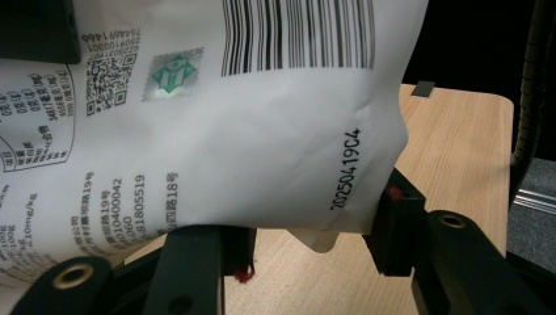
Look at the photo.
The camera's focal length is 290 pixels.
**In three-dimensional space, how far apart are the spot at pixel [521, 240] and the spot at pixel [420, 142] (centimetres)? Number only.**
73

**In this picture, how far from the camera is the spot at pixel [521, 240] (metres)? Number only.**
0.74

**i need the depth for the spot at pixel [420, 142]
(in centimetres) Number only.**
27

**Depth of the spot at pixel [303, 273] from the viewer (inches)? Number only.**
7

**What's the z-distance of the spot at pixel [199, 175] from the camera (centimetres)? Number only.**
6

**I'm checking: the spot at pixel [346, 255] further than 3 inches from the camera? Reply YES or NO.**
YES

